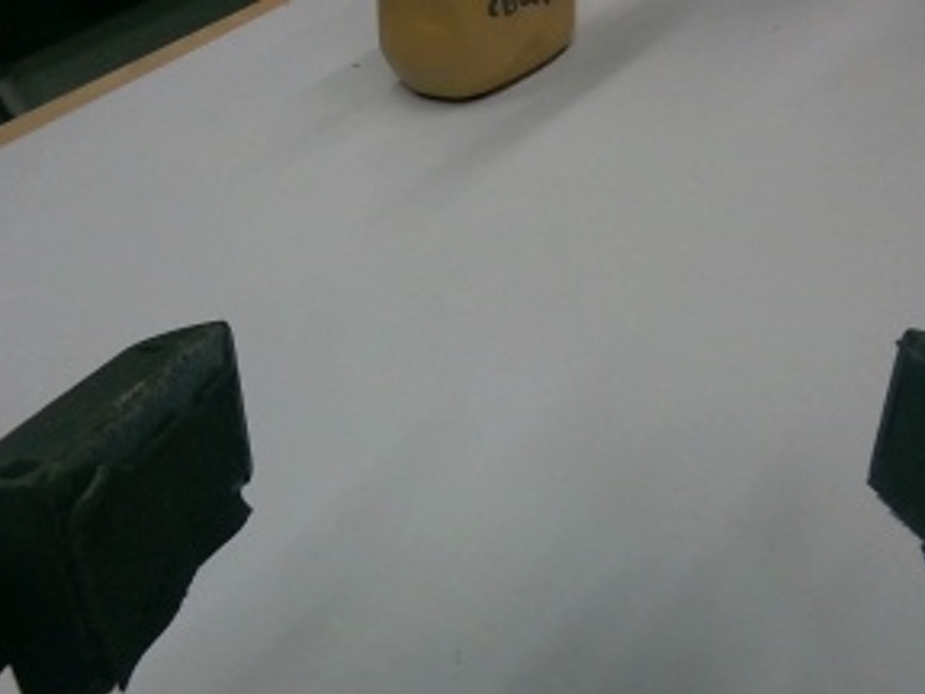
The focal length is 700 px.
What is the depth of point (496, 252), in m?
0.215
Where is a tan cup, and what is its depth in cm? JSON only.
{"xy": [467, 46], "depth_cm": 26.7}
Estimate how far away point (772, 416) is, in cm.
15.7
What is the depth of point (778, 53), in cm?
27.1
